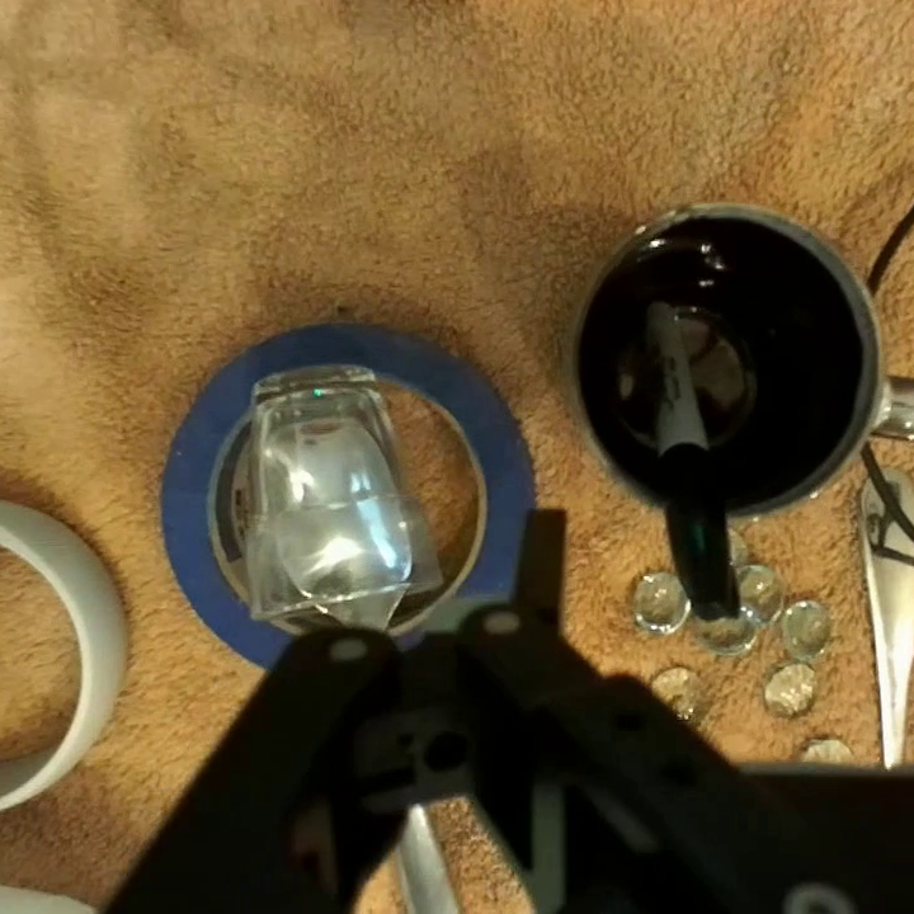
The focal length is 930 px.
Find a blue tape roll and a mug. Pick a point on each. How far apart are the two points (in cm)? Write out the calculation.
Blue tape roll: at (403, 357), depth ≈ 27.1 cm
Mug: at (763, 293), depth ≈ 25.2 cm
Gap across the image ≈ 10.2 cm
Depth gap = 27.1 - 25.2 = 1.9 cm
Distance = √(gap across the image² + depth gap²) = √(10.2² + 1.9²) = 10.4 cm
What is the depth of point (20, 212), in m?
0.293
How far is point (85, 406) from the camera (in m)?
0.292
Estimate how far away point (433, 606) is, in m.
0.274
